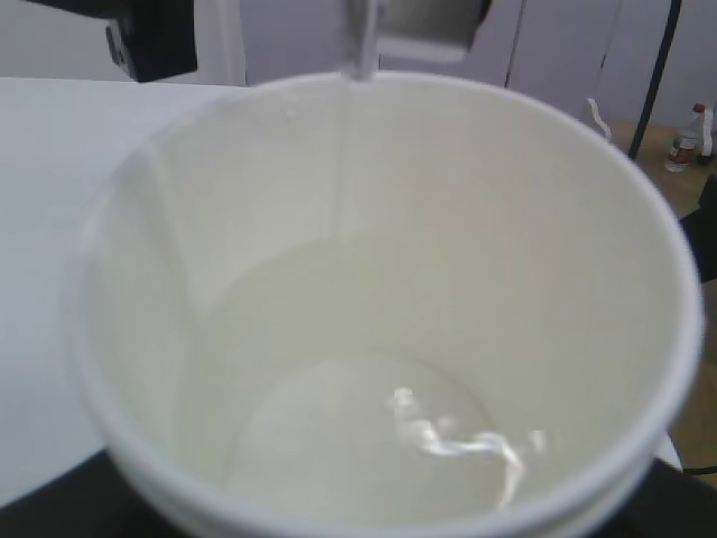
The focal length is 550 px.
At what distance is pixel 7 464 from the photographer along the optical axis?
0.740 feet

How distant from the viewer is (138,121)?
46.7 centimetres

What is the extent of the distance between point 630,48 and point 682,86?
0.750ft

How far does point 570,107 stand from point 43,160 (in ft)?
4.316

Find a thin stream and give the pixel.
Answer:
(341, 157)

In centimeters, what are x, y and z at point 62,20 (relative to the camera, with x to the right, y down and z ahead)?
(-34.8, -27.0, 65.3)

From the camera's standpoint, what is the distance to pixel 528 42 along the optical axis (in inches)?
51.80

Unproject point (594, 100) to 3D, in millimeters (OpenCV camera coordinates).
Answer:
(598, -382, 1410)

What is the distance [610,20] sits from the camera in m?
1.282

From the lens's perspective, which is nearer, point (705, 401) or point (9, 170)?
point (9, 170)

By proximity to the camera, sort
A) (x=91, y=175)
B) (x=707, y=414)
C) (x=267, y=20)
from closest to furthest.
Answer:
1. (x=91, y=175)
2. (x=707, y=414)
3. (x=267, y=20)

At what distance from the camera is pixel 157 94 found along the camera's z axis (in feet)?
1.671

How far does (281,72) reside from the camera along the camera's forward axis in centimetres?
135.6

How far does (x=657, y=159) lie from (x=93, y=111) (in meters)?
1.428

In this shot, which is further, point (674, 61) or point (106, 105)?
point (674, 61)

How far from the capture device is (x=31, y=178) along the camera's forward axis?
15.54 inches

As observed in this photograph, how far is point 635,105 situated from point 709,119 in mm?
228

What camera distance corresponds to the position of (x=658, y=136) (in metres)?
1.562
